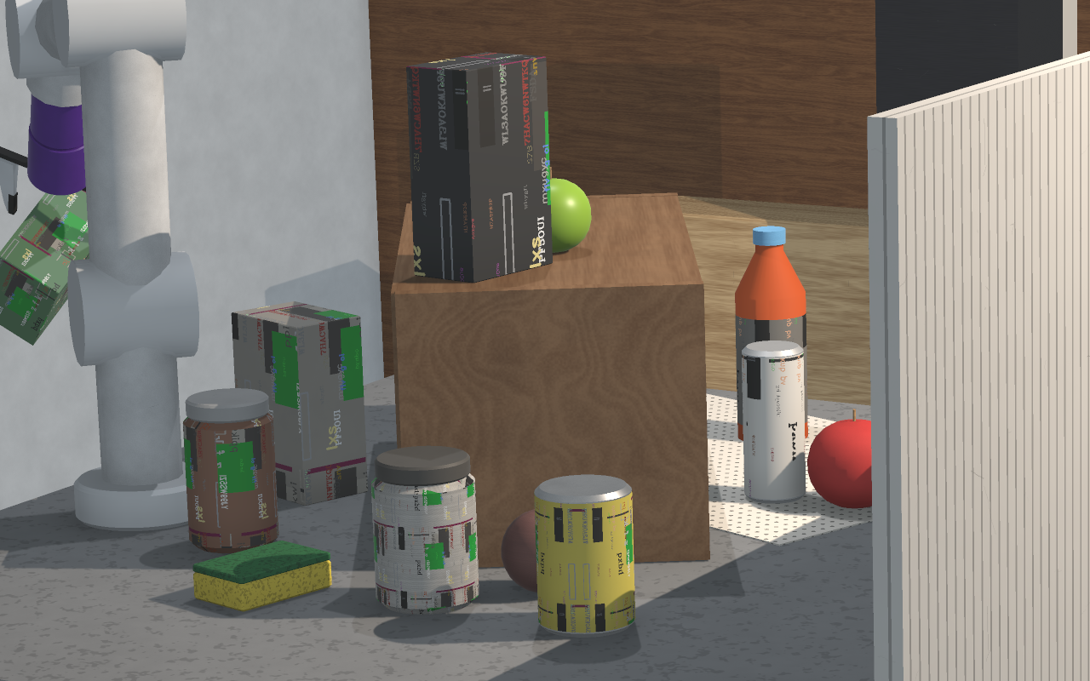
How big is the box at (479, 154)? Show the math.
Real size ≈ 18.4 cm
Edges: (475, 54), (484, 279)
Size in pixels = √((484 - 475)² + (279 - 54)²) = 225 px
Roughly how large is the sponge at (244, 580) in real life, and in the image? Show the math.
Real size ≈ 11.1 cm
Edges: (194, 594), (329, 557)
Size in pixels = √((329 - 194)² + (594 - 557)²) = 140 px
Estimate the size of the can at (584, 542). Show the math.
Real size ≈ 12.3 cm
Edges: (582, 475), (587, 636)
Size in pixels = √((587 - 582)² + (636 - 475)²) = 161 px
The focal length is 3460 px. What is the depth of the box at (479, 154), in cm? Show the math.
Depth = focal length × real size / size in pixels = 3460 × 18.4 / 225 = 283.0 cm
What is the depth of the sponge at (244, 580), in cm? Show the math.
Depth = focal length × real size / size in pixels = 3460 × 11.1 / 140 = 274.3 cm
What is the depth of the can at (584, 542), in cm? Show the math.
Depth = focal length × real size / size in pixels = 3460 × 12.3 / 161 = 264.3 cm
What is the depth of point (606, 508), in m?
2.588
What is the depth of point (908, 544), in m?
2.111
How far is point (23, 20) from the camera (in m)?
3.136
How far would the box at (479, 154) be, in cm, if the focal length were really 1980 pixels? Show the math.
Depth = focal length × real size / size in pixels = 1980 × 18.4 / 225 = 161.9 cm
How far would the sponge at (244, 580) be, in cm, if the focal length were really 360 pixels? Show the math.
Depth = focal length × real size / size in pixels = 360 × 11.1 / 140 = 28.5 cm
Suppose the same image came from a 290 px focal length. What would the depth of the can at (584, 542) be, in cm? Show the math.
Depth = focal length × real size / size in pixels = 290 × 12.3 / 161 = 22.2 cm
